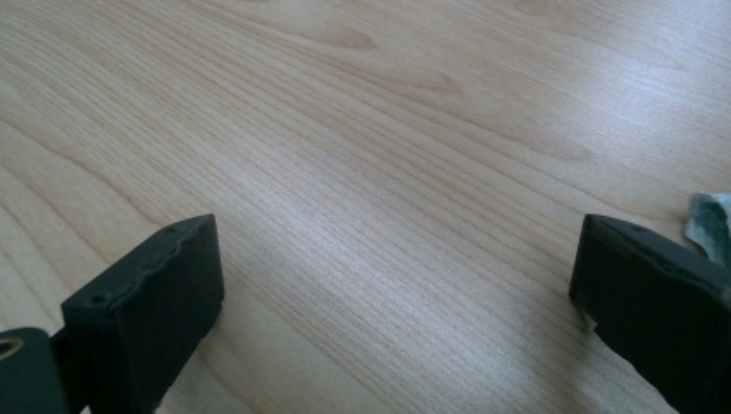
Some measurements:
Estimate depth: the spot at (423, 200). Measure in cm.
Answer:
approximately 11 cm
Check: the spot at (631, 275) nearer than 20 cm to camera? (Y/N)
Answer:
Y
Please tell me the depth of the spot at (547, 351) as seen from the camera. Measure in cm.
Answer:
approximately 9 cm
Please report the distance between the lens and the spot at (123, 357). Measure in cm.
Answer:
approximately 5 cm
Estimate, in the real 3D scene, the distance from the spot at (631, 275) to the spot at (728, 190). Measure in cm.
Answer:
approximately 7 cm
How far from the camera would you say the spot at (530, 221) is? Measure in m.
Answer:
approximately 0.11 m
